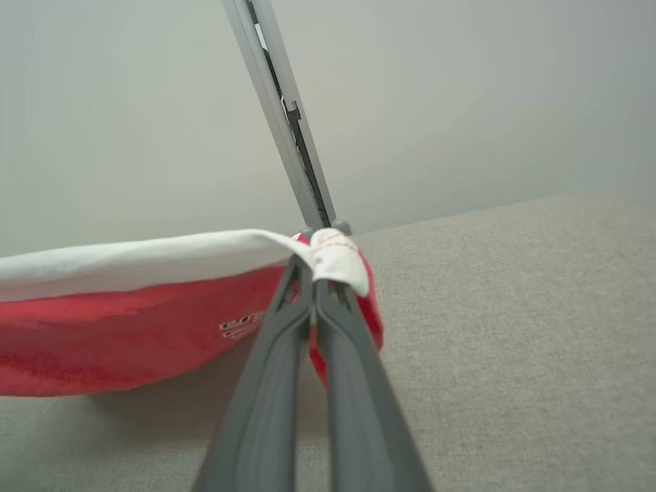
The camera sees the spot at (577,454) at a depth of 16 centimetres.
The depth of the spot at (601,292) is 24 centimetres.
The spot at (439,104) is at a depth of 58 centimetres.
Comparing the spot at (538,395) and the spot at (544,117), the smaller distance from the camera belongs to the spot at (538,395).
The spot at (262,125) is at a depth of 63 centimetres.
The spot at (629,76) lies at roughly 53 centimetres from the camera.
The actual distance between the spot at (544,117) and the spot at (601,292) is close to 46 centimetres.
